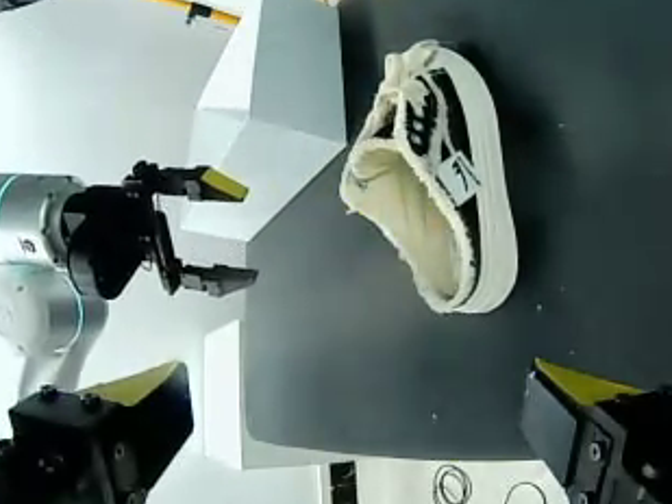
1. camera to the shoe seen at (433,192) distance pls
Roughly 31.1 centimeters.
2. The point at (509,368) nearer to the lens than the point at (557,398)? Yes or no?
No.
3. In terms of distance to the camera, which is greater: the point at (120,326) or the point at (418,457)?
The point at (120,326).
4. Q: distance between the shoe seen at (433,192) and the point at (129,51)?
Roughly 189.1 centimeters.
